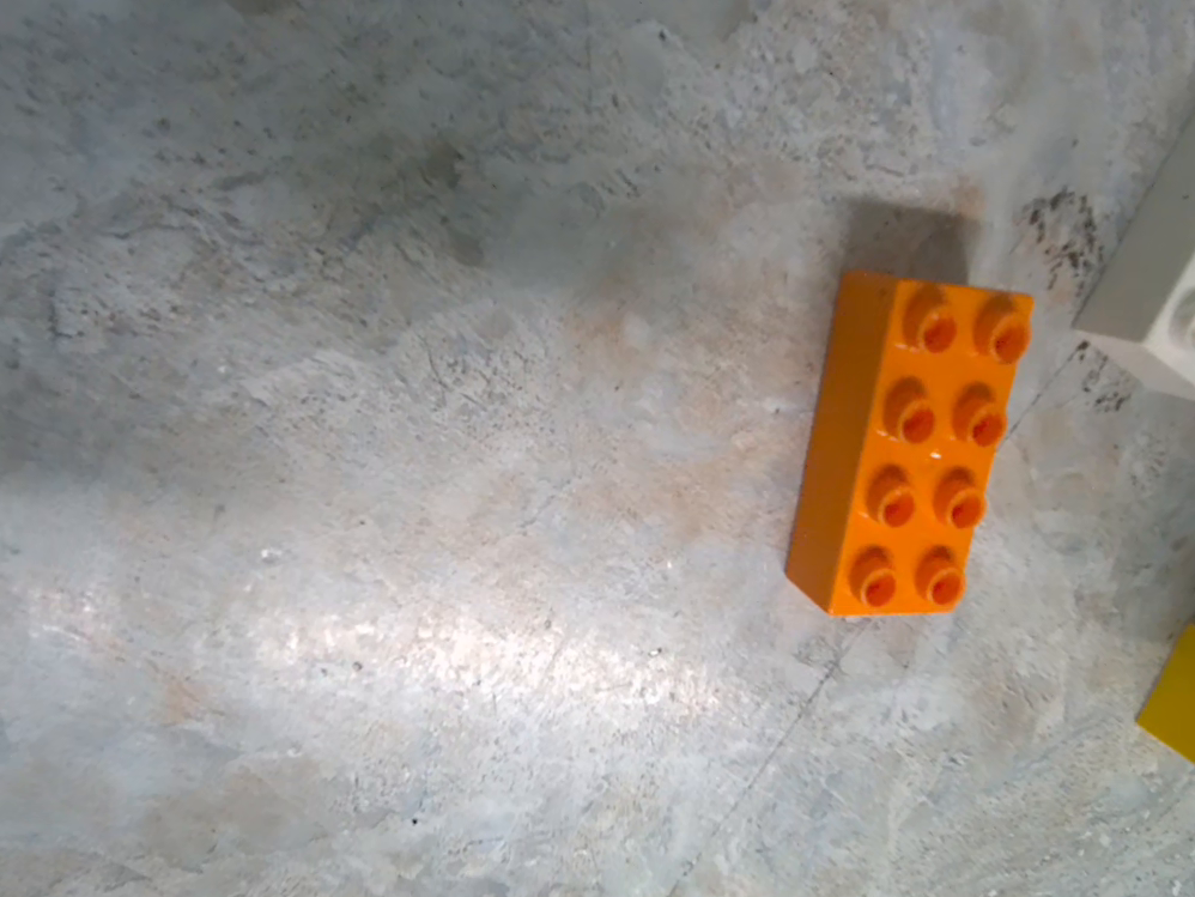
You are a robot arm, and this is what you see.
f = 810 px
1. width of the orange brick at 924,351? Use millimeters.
36mm.
